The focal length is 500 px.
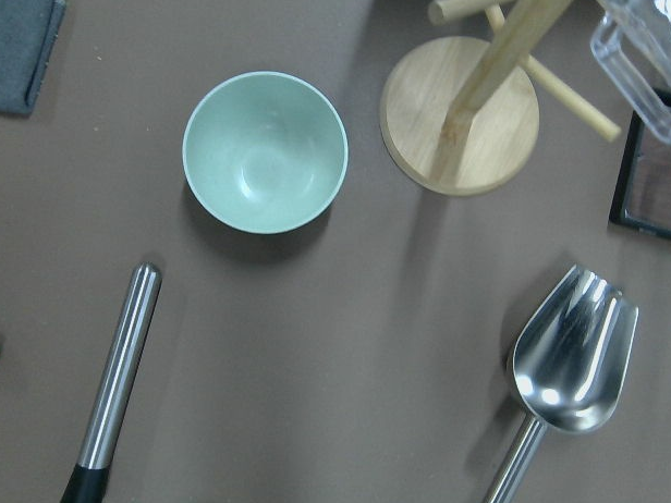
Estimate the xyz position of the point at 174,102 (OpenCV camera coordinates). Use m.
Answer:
(-0.149, -0.138, 0.468)

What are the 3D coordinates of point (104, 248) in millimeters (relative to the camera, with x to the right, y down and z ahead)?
(-208, -2, 453)

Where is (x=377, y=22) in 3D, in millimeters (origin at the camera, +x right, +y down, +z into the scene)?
(40, -220, 483)

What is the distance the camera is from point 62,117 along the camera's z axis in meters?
0.463

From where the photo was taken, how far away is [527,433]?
0.406 m

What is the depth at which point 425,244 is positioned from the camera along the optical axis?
0.464 metres

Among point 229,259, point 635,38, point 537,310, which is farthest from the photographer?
point 229,259

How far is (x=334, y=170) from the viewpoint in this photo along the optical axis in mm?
427

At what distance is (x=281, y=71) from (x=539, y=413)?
1.241 ft

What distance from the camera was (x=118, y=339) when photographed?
42.6 centimetres

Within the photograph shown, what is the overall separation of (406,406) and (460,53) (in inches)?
13.08

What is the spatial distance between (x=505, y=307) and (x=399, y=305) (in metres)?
0.098

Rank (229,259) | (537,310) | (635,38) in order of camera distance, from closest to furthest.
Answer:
1. (635,38)
2. (537,310)
3. (229,259)

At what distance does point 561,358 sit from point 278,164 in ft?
0.993

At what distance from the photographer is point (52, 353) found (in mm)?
442

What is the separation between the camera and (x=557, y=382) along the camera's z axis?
1.408 ft

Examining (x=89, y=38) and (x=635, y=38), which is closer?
(x=635, y=38)

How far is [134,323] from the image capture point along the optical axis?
1.411 ft

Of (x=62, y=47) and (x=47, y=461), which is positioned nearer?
(x=47, y=461)

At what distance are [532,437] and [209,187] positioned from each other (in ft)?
1.100

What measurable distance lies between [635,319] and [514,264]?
4.34 inches

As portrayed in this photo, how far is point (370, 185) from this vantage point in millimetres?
468
